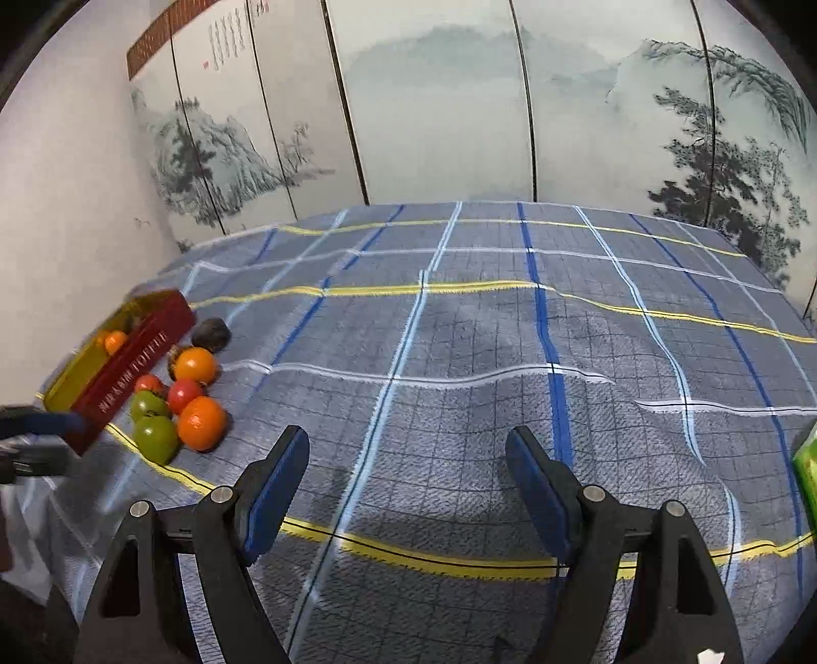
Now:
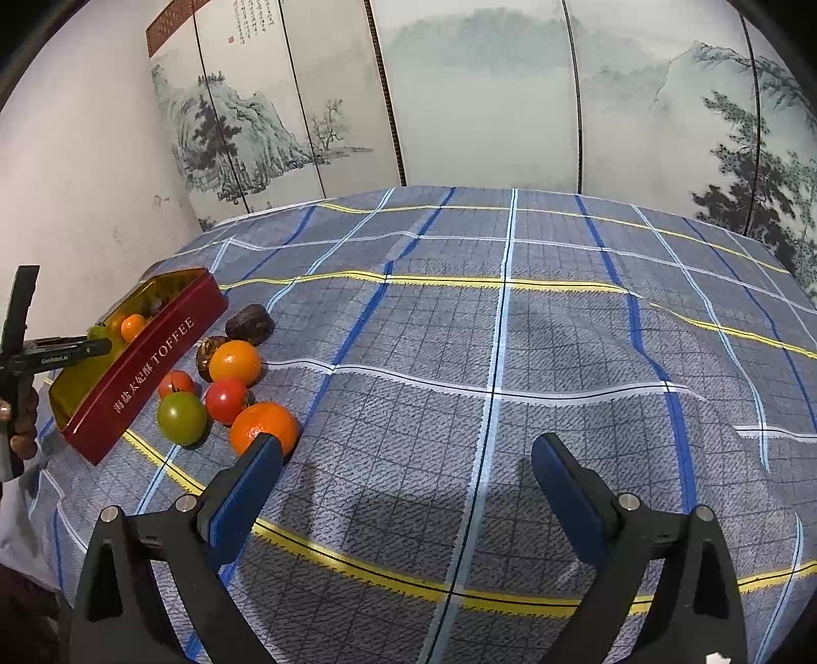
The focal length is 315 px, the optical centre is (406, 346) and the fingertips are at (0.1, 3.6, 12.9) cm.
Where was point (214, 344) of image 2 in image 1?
[181, 352]
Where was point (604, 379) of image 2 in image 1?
[492, 364]
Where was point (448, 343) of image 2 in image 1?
[363, 341]
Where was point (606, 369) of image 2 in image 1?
[495, 355]
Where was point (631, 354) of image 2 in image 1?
[525, 341]
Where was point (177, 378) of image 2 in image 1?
[150, 380]
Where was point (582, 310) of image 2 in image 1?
[490, 305]
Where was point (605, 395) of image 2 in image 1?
[491, 377]
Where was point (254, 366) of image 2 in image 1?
[210, 368]
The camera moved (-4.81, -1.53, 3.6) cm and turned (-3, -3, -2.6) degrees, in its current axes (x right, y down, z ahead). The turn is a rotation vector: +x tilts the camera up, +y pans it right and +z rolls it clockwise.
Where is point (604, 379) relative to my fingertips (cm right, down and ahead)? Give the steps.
In image 1: (492, 364)
Lens distortion: too large to triangulate
Estimated depth ≈ 15.3 cm
Right of the camera ≈ 11.2 cm
Down from the camera ≈ 1.9 cm
From the fingertips = (right, down, depth) - fingertips = (11.2, 1.9, 15.3) - (0.1, 3.6, 12.9) = (11.1, -1.7, 2.4) cm
If I closed now, would that point be between the fingertips? no
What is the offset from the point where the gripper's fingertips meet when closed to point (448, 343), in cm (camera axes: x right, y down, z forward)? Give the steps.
In image 1: (363, 341)
Lens distortion: small
With the camera's turn undone = (363, 341) rotated by (3, 3, 2.6) degrees = (380, 323)
Disparity in x = 380 - 448 = -68 px
Pixels from centre = 380 - 406 = -26 px
Depth = (focal length * move right - pixels from centre * move ahead) / disparity = (315 * (-4.81) - (-26) * 3.6) / (-68) = (-1515.15 - (-93.6)) / (-68) = -1421.55 / (-68) = 20.9 cm
Right of the camera = (x - centre x) * depth / focal length = (448 - 406) * 20.9 / 315 = 2.8 cm
Down from the camera = (y - centre y) * depth / focal length = (343 - 346) * 20.9 / 315 = -0.2 cm
From the fingertips = (right, down, depth) - fingertips = (2.8, -0.2, 20.9) - (0.1, 3.6, 12.9) = (2.7, -3.8, 8.0) cm
If I closed now, would that point be between the fingertips? no
